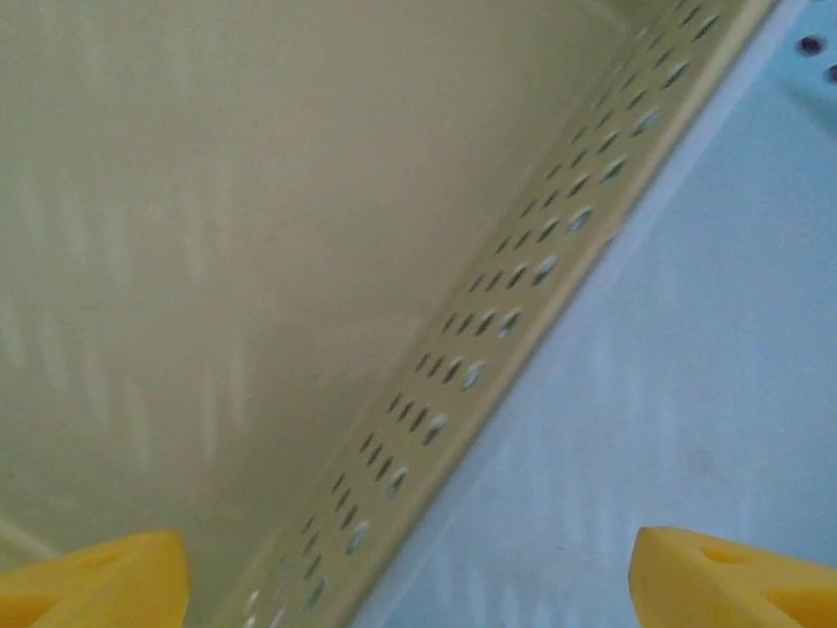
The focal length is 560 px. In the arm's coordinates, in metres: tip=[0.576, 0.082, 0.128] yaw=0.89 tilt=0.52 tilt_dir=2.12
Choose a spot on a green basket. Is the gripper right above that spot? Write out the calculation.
Green basket: pixel (439, 414)
Spot straight below the gripper: (388, 523)
Error right in the picture: about 0.015 m
Error up in the picture: about 0.021 m
Picture right, in the arm's axes = (cos(yaw), sin(yaw)) = (cos(0.89), sin(0.89)) = (0.629, 0.777)
Picture up, in the arm's axes = (-sin(yaw), cos(yaw)) = (-0.777, 0.629)
Move = error right * picture right + error up * picture up = 0.015 * (0.629, 0.777) + 0.021 * (-0.777, 0.629) = (-0.007, 0.025) m
New position = tip + move = (0.576, 0.082) + (-0.007, 0.025) = (0.569, 0.107) m
Length of the move = sqrt((-0.007)^2 + 0.025^2) = 0.026 m
Lined up (within 0.02 m)? 0.026 >= 0.02, so no
